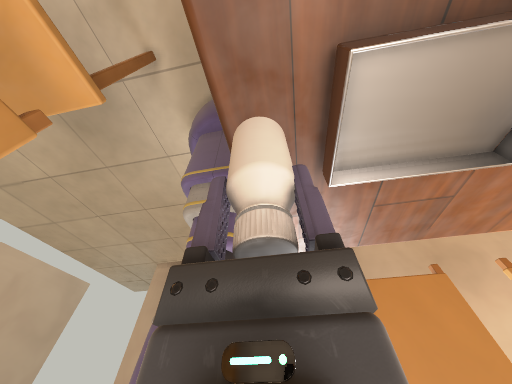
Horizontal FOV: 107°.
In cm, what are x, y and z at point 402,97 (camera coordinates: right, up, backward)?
(15.5, 10.0, -20.0)

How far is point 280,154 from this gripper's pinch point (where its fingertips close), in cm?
2.4

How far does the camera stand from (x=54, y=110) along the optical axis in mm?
490

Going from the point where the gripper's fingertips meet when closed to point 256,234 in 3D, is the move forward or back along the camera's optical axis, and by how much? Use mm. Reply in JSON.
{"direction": "back", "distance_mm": 49}

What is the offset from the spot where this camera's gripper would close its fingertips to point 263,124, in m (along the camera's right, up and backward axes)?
(0.003, 0.042, -0.011)

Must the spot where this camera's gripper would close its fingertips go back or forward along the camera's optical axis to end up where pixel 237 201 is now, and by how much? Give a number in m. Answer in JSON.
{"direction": "back", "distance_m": 0.024}

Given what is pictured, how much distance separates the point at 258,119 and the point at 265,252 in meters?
0.10

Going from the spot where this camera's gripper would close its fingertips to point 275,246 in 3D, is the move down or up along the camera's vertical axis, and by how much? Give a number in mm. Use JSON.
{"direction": "down", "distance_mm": 33}

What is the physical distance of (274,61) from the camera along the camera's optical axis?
18.2 centimetres

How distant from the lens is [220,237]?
9.9cm

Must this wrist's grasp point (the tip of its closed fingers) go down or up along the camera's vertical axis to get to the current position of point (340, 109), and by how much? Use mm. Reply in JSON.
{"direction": "up", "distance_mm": 70}

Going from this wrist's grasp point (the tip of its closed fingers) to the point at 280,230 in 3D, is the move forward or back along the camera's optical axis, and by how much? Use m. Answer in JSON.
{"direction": "back", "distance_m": 0.046}

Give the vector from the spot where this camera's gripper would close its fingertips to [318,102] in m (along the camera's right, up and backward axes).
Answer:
(0.067, 0.091, -0.079)

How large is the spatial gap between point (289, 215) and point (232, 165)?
0.05m

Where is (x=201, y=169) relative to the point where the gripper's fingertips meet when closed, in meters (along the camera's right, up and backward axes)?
(-0.187, 0.068, -0.508)

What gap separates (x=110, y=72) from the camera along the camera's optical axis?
551 mm

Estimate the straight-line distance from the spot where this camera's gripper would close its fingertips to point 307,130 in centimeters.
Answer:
13.6

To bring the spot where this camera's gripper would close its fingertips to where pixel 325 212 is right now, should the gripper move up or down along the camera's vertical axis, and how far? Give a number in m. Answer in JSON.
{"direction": "down", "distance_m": 0.018}

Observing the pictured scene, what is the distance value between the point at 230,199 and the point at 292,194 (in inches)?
1.46

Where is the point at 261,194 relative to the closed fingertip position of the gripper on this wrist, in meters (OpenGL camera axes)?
(0.001, -0.010, 0.031)
